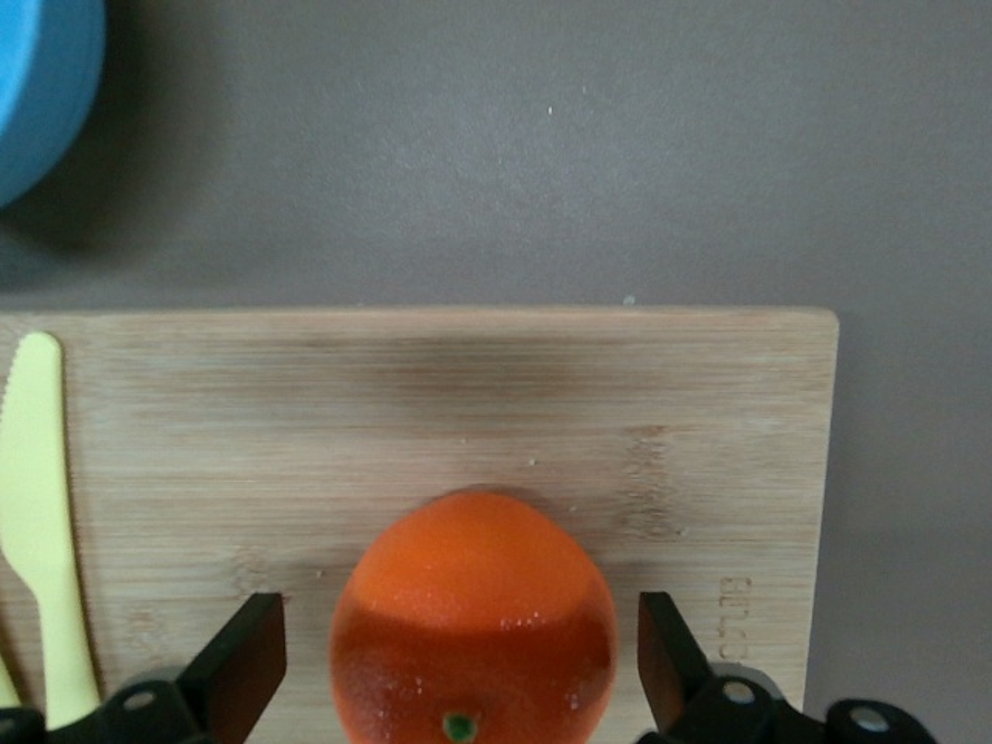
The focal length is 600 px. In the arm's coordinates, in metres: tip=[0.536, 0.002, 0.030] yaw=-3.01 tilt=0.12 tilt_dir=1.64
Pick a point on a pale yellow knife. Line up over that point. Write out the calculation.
Pale yellow knife: at (42, 512)
Spot straight below the gripper: (463, 605)
Offset right in the picture ≈ -0.125 m
Offset up in the picture ≈ 0.022 m
Picture right, in the arm's axes = (cos(yaw), sin(yaw)) = (cos(-3.01), sin(-3.01)) = (-0.991, -0.131)
Picture up, in the arm's axes = (-sin(yaw), cos(yaw)) = (0.131, -0.991)
Move = offset right * picture right + offset up * picture up = -0.125 * (-0.991, -0.131) + 0.022 * (0.131, -0.991) = (0.127, -0.005) m
Target = tip + move = (0.536, 0.002) + (0.127, -0.005) = (0.663, -0.003) m
Length of the move = sqrt(0.127^2 + (-0.005)^2) = 0.127 m
Already lined up (within 0.02 m)? 0.127 >= 0.02, so no
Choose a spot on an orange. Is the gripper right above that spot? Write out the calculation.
Orange: at (473, 620)
Spot straight below the gripper: (463, 605)
Offset right in the picture ≈ 0.005 m
Offset up in the picture ≈ 0.013 m, after correcting for the viewing angle (in raw pixels, the point is below the landing spot)
Picture right, in the arm's axes = (cos(yaw), sin(yaw)) = (cos(-3.01), sin(-3.01)) = (-0.991, -0.131)
Picture up, in the arm's axes = (-sin(yaw), cos(yaw)) = (0.131, -0.991)
Move = offset right * picture right + offset up * picture up = 0.005 * (-0.991, -0.131) + 0.013 * (0.131, -0.991) = (-0.003, -0.014) m
Target = tip + move = (0.536, 0.002) + (-0.003, -0.014) = (0.533, -0.012) m
Length of the move = sqrt((-0.003)^2 + (-0.014)^2) = 0.014 m
Lined up (within 0.02 m)? 0.014 < 0.02, so yes
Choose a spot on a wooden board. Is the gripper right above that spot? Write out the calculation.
Wooden board: at (467, 419)
Spot straight below the gripper: (463, 605)
Offset right in the picture ≈ 0.001 m
Offset up in the picture ≈ 0.046 m
Picture right, in the arm's axes = (cos(yaw), sin(yaw)) = (cos(-3.01), sin(-3.01)) = (-0.991, -0.131)
Picture up, in the arm's axes = (-sin(yaw), cos(yaw)) = (0.131, -0.991)
Move = offset right * picture right + offset up * picture up = 0.001 * (-0.991, -0.131) + 0.046 * (0.131, -0.991) = (0.005, -0.046) m
Target = tip + move = (0.536, 0.002) + (0.005, -0.046) = (0.541, -0.044) m
Length of the move = sqrt(0.005^2 + (-0.046)^2) = 0.046 m
Lined up (within 0.02 m)? 0.046 >= 0.02, so no
